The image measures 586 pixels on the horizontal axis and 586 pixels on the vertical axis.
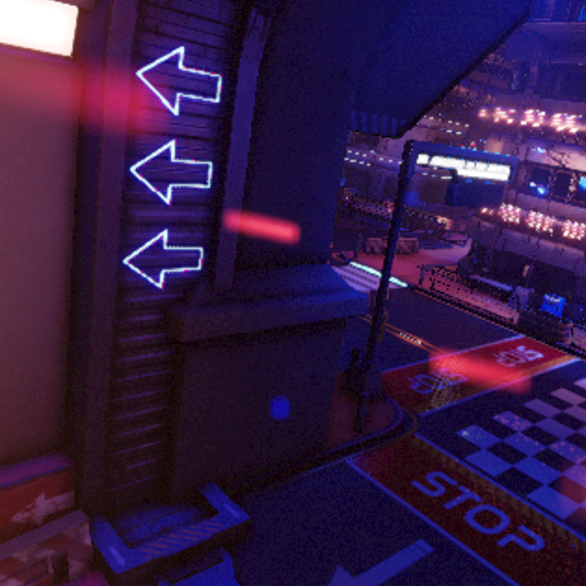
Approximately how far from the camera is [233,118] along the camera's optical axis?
9872mm

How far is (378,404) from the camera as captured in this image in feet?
54.5

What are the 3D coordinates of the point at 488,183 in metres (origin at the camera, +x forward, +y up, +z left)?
(17.59, 3.35, -6.03)

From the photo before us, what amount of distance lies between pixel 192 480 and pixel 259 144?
6.46 metres

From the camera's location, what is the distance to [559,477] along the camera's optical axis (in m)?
14.5

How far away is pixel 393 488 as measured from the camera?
520 inches

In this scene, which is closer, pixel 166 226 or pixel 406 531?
pixel 166 226

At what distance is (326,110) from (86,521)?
822 cm

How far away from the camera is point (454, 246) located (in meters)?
42.2

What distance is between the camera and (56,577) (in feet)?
31.6

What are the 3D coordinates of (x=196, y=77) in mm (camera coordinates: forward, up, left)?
(9518, 3384, 1457)

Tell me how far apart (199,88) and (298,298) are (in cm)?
427

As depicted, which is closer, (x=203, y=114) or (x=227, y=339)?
(x=203, y=114)

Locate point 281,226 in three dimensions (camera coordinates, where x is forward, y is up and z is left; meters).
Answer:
(11.60, 1.30, 0.15)

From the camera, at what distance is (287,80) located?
10.6m

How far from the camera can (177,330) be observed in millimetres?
10176

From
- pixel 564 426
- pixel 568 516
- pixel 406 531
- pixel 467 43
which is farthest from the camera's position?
pixel 564 426

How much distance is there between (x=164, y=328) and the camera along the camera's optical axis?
1052 cm

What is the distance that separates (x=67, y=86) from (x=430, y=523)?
34.1 ft

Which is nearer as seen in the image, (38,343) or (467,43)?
(38,343)

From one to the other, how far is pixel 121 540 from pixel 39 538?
4.55 ft

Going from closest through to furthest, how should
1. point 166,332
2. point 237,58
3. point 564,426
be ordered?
point 237,58
point 166,332
point 564,426

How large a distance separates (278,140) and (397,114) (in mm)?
6465
